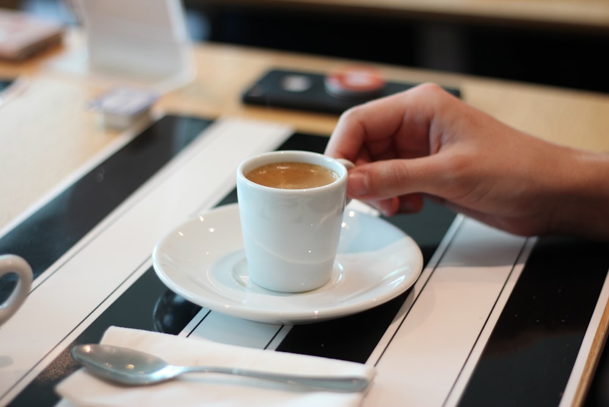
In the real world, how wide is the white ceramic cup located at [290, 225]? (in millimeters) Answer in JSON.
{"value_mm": 48}
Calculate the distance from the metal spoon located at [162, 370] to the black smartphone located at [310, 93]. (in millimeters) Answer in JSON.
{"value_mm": 381}
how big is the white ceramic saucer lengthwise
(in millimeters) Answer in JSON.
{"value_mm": 134}
